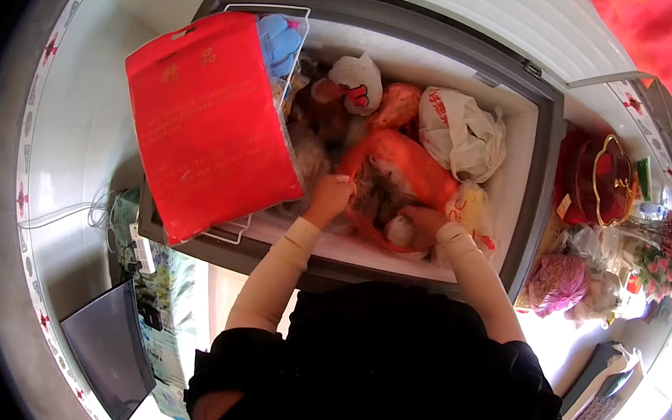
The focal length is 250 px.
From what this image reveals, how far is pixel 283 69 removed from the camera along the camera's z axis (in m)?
0.430

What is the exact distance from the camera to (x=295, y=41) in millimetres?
402

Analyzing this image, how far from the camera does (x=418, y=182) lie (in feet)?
1.683

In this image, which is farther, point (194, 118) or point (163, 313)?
point (163, 313)

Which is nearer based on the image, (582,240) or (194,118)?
(194,118)

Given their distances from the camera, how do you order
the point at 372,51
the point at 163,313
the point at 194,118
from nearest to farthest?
the point at 194,118 < the point at 372,51 < the point at 163,313

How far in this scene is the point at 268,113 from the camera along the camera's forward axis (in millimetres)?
405

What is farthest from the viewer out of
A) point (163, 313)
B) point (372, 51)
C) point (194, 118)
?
point (163, 313)

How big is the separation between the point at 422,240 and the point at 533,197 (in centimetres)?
25.8

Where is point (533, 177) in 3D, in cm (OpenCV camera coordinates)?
(40.2, -7.0, 40.2)

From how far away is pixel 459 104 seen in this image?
45.4 centimetres

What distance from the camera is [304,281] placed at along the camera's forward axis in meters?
0.434

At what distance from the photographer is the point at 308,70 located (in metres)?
0.530

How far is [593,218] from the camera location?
42.5 cm

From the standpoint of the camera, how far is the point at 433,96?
48.8 centimetres

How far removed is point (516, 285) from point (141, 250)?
119.9 centimetres

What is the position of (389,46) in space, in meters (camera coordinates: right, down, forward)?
(0.095, -0.323, 0.417)

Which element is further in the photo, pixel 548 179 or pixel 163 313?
pixel 163 313

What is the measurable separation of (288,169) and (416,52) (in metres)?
0.332

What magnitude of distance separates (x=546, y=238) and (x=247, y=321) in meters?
0.812

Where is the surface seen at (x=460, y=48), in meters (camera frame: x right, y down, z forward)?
(0.220, -0.306, 0.360)

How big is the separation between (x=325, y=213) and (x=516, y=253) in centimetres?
39.6

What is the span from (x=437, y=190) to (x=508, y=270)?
0.770 ft
